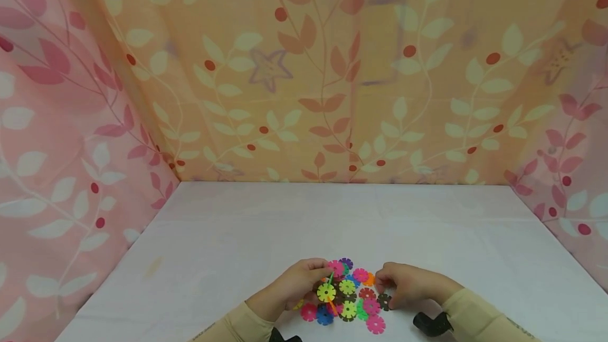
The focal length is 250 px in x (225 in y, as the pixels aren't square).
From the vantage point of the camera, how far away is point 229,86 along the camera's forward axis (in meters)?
0.583

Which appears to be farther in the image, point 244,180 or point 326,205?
point 244,180

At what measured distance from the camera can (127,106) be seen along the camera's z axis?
0.587m

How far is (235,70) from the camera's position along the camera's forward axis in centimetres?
55.5

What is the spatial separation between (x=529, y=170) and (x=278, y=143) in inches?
26.71

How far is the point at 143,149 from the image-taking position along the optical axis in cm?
63.2

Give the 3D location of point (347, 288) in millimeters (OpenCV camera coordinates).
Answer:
(86, 259, 487)

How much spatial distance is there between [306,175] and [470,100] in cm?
46.9

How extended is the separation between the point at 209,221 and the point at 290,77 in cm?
45.6

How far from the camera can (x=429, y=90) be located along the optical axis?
542 mm

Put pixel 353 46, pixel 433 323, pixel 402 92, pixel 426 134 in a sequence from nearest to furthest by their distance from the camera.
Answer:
1. pixel 433 323
2. pixel 353 46
3. pixel 402 92
4. pixel 426 134

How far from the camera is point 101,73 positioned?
52.6 cm

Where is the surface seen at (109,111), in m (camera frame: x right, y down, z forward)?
(-0.417, -0.141, 0.541)

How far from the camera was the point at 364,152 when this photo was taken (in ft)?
2.272

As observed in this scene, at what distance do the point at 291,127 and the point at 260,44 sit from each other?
216mm

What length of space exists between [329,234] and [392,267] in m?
0.169

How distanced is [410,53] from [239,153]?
50.9cm

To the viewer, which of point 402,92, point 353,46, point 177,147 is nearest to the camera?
point 353,46

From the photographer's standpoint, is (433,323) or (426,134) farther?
(426,134)

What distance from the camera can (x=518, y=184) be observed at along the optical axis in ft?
2.239

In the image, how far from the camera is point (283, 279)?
0.407 metres

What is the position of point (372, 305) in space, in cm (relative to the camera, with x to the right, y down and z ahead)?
(12.8, 28.0, 45.8)

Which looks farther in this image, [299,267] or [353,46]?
[353,46]
